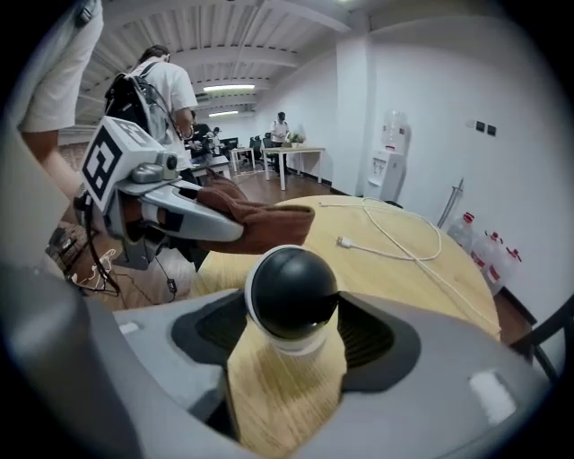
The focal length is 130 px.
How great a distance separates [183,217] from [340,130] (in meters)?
2.267

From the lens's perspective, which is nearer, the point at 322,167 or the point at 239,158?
the point at 322,167

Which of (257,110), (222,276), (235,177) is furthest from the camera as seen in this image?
(257,110)

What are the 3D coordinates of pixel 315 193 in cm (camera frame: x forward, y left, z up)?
(238.9, -44.7, 58.3)

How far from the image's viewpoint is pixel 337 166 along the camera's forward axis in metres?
2.001

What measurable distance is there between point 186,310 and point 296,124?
147.41 inches

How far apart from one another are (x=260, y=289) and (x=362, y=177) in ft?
6.911

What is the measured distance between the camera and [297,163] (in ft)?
11.329

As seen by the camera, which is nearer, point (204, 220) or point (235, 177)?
point (204, 220)

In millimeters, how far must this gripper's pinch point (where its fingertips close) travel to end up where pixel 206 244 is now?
95

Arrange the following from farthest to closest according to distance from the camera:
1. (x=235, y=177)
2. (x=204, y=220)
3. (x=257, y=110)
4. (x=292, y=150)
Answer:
(x=257, y=110) → (x=235, y=177) → (x=292, y=150) → (x=204, y=220)

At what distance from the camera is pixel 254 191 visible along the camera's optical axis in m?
2.580

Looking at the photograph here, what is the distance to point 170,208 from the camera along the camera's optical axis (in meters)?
0.099

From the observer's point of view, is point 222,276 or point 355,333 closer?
point 355,333

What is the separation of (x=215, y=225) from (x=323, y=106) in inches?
115.92

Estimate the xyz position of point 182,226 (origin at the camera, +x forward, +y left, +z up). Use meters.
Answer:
(0.110, 0.104, -0.001)

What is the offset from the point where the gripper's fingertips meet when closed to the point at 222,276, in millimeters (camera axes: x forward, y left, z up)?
(95, 104, -31)

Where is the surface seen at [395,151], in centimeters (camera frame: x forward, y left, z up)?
(115.6, -114.5, 81.5)

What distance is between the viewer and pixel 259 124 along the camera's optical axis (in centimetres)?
467.4

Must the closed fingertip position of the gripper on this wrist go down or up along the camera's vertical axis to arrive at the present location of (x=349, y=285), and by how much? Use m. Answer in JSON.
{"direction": "down", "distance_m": 0.039}

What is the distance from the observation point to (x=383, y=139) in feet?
3.921

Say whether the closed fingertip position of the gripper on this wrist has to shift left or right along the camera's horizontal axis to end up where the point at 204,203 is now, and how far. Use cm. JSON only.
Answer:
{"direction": "left", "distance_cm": 8.1}

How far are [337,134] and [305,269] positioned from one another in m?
2.291

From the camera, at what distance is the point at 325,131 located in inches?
86.82

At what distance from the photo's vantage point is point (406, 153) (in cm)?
118.6

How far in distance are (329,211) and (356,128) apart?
1828 millimetres

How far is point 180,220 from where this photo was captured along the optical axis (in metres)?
0.107
